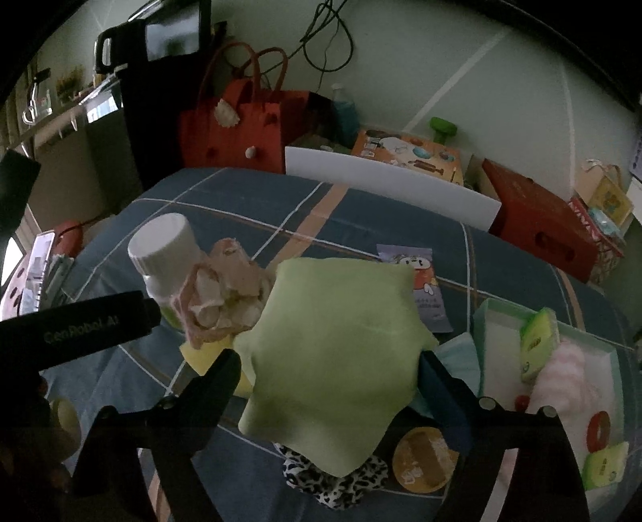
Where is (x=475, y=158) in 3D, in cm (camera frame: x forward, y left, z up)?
(52.5, -41.5, 34.3)

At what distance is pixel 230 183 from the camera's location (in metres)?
0.36

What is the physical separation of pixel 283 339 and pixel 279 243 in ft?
0.59

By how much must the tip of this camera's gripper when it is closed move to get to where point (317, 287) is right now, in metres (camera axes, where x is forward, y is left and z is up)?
(0.000, 0.005, 0.034)

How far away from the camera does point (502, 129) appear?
0.43m

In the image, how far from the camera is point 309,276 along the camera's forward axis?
0.445 ft

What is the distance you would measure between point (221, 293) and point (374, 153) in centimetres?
42.1

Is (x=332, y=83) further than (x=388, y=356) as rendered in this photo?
Yes

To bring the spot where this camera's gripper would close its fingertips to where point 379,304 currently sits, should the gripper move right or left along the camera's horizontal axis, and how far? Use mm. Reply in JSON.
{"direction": "right", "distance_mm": 26}

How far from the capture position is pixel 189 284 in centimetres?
14.4

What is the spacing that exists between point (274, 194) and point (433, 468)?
1.211 feet

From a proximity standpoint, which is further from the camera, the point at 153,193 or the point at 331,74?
the point at 331,74

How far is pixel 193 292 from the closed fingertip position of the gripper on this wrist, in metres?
0.09

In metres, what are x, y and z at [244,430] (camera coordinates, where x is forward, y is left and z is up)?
(0.102, 0.039, -0.073)

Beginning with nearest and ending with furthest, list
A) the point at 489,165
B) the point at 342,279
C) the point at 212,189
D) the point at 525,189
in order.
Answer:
the point at 342,279 → the point at 212,189 → the point at 525,189 → the point at 489,165

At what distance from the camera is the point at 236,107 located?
377mm

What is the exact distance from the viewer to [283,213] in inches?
12.21

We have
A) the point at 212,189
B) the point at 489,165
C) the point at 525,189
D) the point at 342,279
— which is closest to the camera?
the point at 342,279

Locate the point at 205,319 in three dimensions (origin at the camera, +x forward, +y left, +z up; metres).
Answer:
(0.143, 0.076, -0.023)

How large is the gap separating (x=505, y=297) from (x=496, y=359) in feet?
0.32

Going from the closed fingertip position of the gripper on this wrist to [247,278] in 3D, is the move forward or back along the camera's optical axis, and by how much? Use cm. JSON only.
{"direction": "forward", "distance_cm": 2.9}

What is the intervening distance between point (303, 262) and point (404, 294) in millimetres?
61

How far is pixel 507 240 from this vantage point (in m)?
0.39

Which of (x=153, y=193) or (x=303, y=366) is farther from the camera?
(x=153, y=193)

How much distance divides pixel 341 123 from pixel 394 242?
1.432 ft

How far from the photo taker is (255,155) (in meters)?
0.43

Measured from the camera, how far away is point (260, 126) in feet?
1.27
